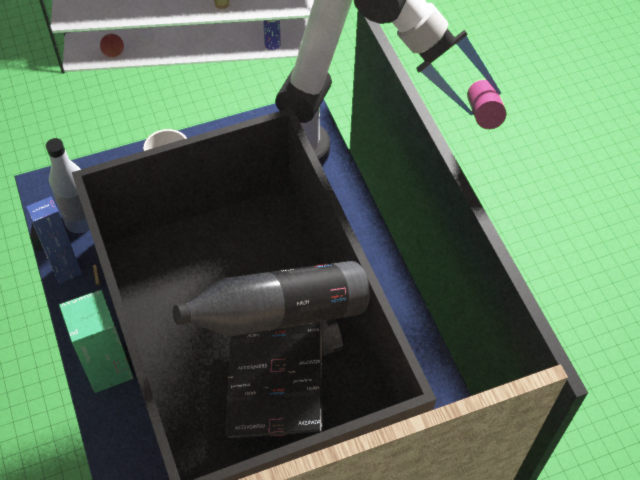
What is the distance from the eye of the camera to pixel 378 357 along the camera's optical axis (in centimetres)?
163.8

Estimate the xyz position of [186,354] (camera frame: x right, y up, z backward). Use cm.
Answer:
(-23.4, -20.1, -170.5)

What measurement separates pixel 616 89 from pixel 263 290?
2015 millimetres

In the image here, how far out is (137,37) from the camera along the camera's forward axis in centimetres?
317.6

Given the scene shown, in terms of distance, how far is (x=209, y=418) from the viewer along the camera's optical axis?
64.59 inches

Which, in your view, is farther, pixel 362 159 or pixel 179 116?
pixel 179 116

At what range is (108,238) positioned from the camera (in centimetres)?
181.5

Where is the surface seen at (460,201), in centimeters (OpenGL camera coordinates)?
(24.2, 6.6, -167.3)

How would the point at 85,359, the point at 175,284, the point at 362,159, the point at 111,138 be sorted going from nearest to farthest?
the point at 85,359 → the point at 175,284 → the point at 362,159 → the point at 111,138

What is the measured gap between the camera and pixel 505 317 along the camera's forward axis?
1633 mm

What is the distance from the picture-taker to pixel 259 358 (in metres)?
1.610

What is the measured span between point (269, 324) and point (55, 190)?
1.726 ft

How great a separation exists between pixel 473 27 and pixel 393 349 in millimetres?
1960

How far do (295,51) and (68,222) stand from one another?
4.935ft

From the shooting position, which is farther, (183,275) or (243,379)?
(183,275)

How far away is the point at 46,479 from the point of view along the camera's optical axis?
2384mm

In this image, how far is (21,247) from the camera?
2746mm
